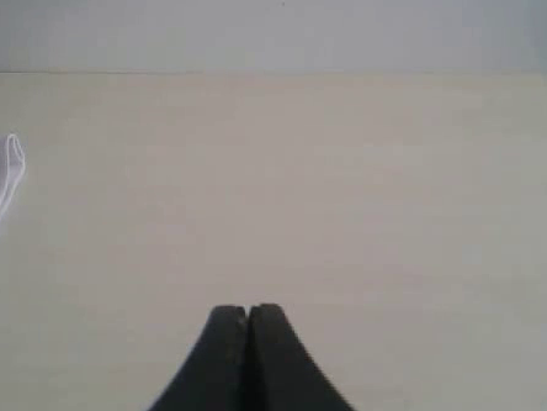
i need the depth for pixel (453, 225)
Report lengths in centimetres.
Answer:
~47 centimetres
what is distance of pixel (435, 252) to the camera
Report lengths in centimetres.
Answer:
~44 centimetres
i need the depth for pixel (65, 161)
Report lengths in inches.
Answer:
~20 inches
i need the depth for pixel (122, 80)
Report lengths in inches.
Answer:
~26 inches
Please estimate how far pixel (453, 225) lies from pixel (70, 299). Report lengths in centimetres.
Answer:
~28 centimetres
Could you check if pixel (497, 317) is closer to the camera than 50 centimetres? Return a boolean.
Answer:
true
